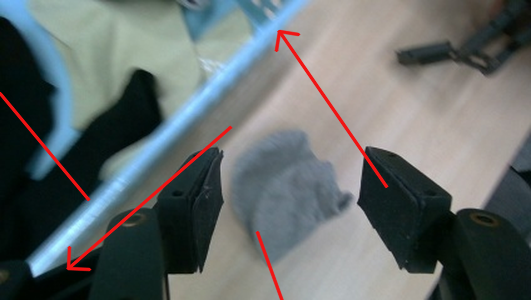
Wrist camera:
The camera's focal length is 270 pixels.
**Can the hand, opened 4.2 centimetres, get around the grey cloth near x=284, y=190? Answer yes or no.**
no

